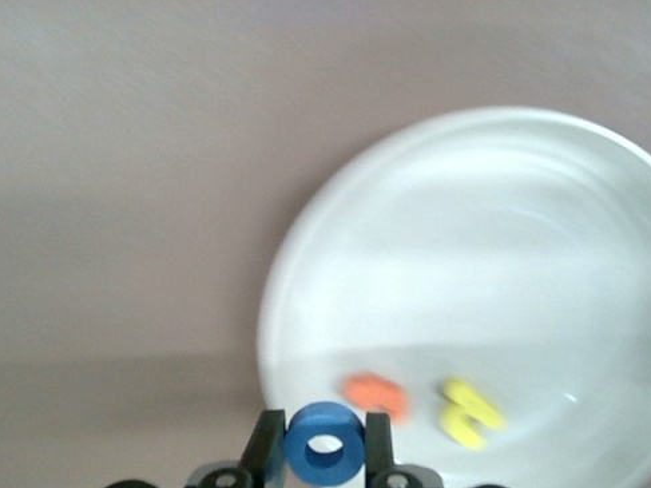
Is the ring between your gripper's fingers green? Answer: No, it's blue.
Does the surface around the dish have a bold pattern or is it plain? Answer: It is plain, with no bold pattern.
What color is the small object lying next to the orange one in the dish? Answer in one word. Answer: Yellow
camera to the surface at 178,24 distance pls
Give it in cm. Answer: 21cm
